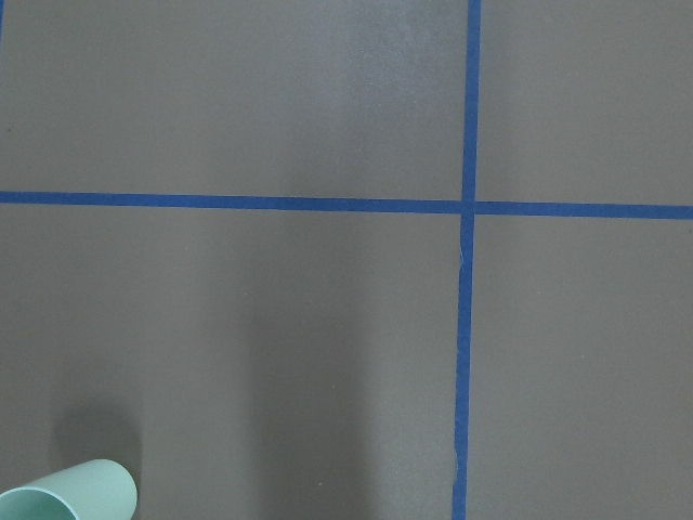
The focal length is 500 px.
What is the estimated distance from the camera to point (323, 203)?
393 mm

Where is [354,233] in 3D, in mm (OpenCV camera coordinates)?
(6, -19, 390)

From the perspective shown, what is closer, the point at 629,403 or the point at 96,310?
the point at 629,403

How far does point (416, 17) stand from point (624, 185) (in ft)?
0.672

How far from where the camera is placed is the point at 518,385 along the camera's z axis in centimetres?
37.4

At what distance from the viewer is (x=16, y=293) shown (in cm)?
41.3

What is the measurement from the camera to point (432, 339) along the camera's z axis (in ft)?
1.250

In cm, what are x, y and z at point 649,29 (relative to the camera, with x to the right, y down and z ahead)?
(22.9, -17.3, 37.6)

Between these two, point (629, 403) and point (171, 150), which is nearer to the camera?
point (629, 403)

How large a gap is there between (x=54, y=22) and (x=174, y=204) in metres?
0.191

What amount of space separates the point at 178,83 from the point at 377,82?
0.163 metres

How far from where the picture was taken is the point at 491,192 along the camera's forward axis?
1.253 feet

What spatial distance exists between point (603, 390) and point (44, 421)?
0.438 metres

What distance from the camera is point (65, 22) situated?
0.420 meters

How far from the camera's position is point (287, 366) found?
1.279 feet

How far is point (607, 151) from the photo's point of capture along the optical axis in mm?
376

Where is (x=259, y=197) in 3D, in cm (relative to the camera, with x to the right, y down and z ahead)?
(-7.0, -4.8, 39.8)

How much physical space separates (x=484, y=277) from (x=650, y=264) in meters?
0.121

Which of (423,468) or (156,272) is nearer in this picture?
(423,468)

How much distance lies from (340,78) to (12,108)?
280 millimetres

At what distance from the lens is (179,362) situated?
0.398m
